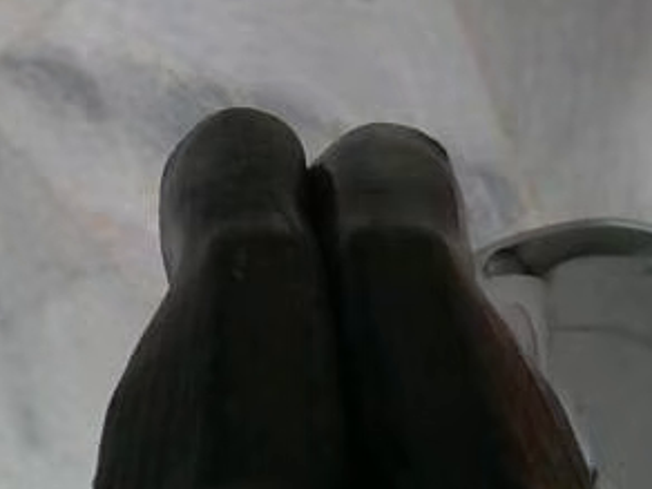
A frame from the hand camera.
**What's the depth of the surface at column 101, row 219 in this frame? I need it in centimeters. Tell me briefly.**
Its depth is about 64.4 cm.

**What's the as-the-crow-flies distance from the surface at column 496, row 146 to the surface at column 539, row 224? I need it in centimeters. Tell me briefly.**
Around 6.3 cm, point to point.

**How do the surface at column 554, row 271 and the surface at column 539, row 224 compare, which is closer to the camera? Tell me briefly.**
The surface at column 554, row 271, I think.

